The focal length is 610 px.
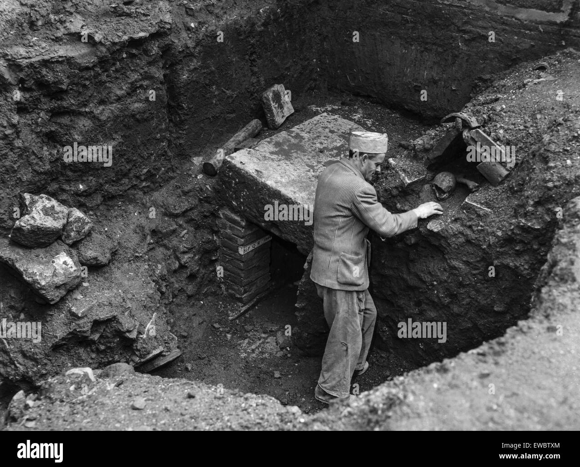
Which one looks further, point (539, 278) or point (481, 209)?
point (481, 209)

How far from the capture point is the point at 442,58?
16.8ft

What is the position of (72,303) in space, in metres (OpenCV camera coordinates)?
(-1.54, 0.50, 4.28)

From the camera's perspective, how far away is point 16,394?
3512 millimetres

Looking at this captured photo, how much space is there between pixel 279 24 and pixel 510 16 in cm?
198

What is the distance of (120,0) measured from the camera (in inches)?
181

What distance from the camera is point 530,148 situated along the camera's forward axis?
3907 millimetres

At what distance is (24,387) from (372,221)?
2645 millimetres

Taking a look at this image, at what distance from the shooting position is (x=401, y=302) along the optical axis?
4.39 m

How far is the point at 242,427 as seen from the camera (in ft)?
9.60

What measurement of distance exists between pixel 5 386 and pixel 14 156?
1600mm

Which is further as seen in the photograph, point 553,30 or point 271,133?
point 271,133

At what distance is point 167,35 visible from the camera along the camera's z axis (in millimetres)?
4723

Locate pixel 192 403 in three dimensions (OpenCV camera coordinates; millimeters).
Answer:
(-503, 883, 3132)

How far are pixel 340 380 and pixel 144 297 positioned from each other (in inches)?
64.7

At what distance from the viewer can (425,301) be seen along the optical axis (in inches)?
168

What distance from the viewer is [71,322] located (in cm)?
423

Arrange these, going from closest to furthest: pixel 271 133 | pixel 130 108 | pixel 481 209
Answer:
pixel 481 209 < pixel 130 108 < pixel 271 133

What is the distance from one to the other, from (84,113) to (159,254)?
4.19 ft

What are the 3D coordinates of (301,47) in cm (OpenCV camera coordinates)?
(11, -178, 578)

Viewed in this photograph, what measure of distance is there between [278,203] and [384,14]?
201 cm

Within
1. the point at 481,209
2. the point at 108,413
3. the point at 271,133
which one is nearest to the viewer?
the point at 108,413

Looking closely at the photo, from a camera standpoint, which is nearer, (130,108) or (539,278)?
(539,278)
